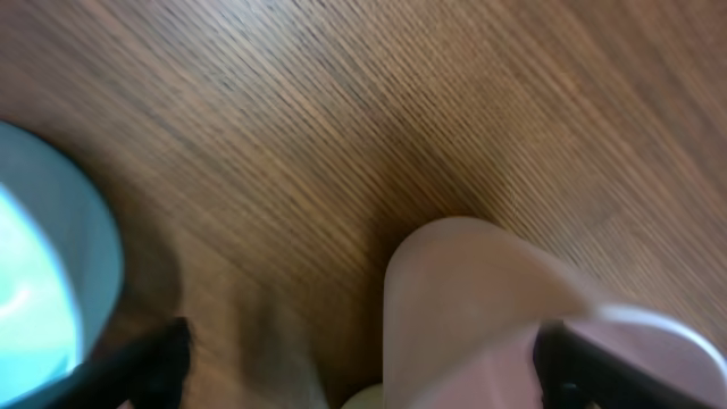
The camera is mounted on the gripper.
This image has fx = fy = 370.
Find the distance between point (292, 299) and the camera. roughly 159 mm
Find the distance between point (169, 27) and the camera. roughly 127 mm
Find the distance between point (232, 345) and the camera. roughly 164 mm
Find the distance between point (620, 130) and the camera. roughly 146 mm
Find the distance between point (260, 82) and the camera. roughly 133 mm
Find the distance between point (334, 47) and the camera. roughly 132 mm
